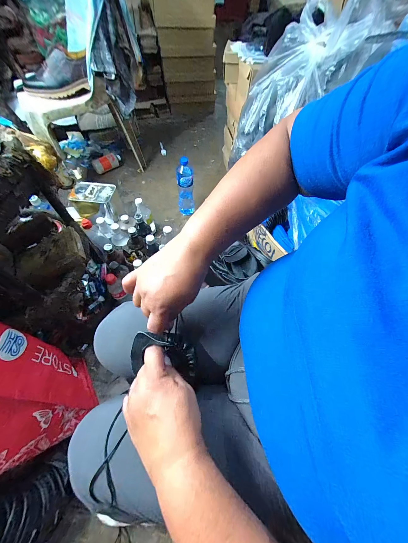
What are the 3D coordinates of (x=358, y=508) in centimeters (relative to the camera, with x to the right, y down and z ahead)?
(9.5, 14.6, 13.0)

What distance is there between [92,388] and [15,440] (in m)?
0.231

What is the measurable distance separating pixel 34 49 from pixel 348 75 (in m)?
1.648

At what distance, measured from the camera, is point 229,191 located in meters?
0.267

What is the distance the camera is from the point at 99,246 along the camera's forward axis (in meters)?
0.795

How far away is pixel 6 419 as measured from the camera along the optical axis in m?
0.411

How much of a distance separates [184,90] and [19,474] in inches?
77.96

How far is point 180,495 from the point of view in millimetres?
180

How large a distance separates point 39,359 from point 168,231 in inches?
20.27

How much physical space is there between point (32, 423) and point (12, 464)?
3.83 inches

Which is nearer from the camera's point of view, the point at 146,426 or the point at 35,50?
the point at 146,426

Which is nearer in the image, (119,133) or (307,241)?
(307,241)

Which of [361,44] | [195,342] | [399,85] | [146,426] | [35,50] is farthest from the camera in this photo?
[35,50]

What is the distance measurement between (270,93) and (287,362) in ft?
2.226

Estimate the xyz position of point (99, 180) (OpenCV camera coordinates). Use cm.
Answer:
(-57.4, -50.0, 115.6)

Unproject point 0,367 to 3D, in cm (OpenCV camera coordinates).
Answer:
(-39.9, 18.9, 41.5)

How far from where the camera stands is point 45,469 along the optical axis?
19.13 inches

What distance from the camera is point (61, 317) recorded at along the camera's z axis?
0.700 metres

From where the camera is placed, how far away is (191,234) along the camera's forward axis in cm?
28.3

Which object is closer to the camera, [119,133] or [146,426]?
[146,426]

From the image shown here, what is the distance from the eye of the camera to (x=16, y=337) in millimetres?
452

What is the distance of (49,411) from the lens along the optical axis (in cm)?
48.0

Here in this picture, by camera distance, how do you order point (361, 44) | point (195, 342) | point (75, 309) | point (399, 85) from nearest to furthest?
point (399, 85), point (195, 342), point (361, 44), point (75, 309)
